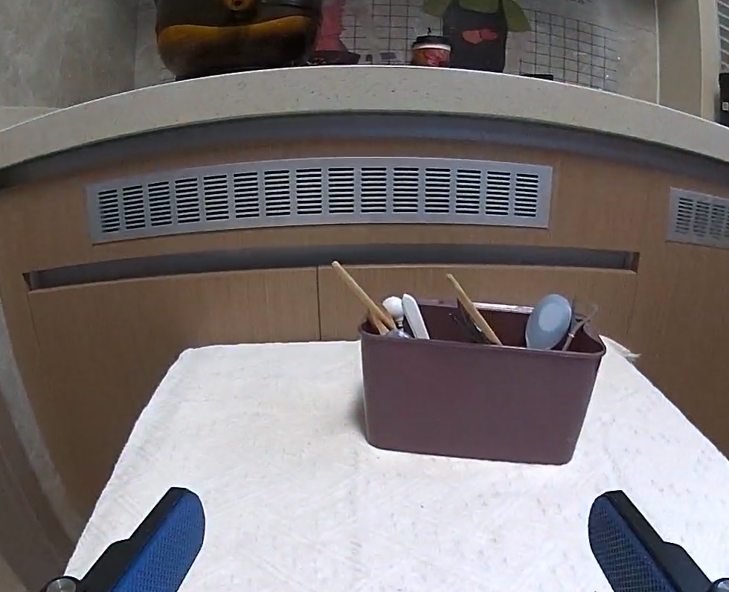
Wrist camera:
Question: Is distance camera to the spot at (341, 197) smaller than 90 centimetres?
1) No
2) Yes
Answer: 2) Yes

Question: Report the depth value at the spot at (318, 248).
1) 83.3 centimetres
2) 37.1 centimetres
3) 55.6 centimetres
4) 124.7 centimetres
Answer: 3) 55.6 centimetres

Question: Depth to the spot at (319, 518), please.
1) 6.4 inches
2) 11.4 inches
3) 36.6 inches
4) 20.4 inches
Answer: 2) 11.4 inches

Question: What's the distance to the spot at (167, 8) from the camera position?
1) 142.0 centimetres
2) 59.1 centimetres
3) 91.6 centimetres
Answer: 2) 59.1 centimetres

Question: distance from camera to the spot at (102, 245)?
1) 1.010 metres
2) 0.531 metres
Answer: 2) 0.531 metres

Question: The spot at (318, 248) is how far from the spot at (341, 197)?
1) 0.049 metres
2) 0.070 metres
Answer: 2) 0.070 metres

